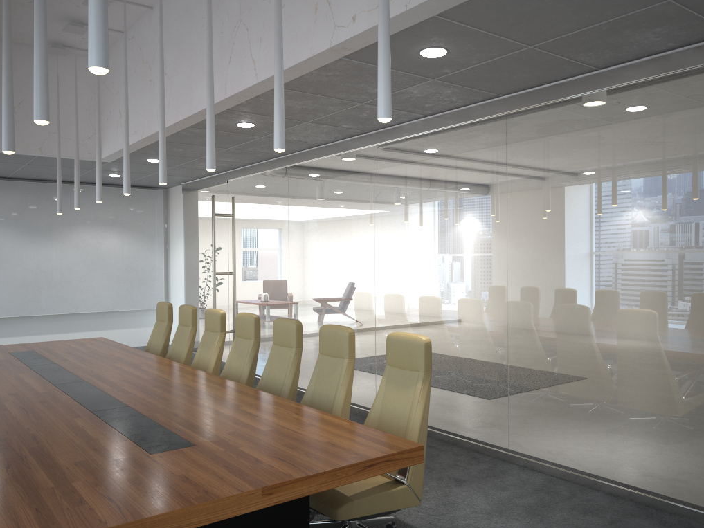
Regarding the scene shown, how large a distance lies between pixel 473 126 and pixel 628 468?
11.3 feet

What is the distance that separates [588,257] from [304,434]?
2937 mm

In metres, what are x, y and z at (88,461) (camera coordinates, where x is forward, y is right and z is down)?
(3.25, -1.40, 1.05)

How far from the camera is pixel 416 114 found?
6.57 meters

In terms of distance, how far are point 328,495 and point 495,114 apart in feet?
12.7

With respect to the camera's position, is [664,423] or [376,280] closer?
[664,423]

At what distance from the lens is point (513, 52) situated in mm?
4612

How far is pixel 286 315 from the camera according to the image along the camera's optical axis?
9143 millimetres

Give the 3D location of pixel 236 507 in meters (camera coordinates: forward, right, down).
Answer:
(2.78, -0.52, 1.10)

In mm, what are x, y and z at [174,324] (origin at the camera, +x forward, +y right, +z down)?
(12755, -3683, 1266)

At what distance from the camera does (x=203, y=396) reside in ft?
15.8

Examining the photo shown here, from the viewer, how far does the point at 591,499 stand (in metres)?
4.96

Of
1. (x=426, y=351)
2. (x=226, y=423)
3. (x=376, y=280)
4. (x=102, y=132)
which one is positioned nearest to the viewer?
(x=226, y=423)

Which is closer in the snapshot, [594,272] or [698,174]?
[698,174]

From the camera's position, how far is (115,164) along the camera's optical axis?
9733 mm

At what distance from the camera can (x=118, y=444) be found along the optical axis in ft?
11.7

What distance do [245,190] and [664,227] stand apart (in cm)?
690

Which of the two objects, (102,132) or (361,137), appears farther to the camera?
(102,132)

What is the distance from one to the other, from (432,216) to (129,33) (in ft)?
15.6

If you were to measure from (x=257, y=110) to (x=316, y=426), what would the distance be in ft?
12.0

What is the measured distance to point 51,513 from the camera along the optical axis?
102 inches

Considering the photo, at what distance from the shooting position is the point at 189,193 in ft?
39.3

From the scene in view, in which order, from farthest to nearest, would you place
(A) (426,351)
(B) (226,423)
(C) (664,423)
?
(C) (664,423) → (A) (426,351) → (B) (226,423)
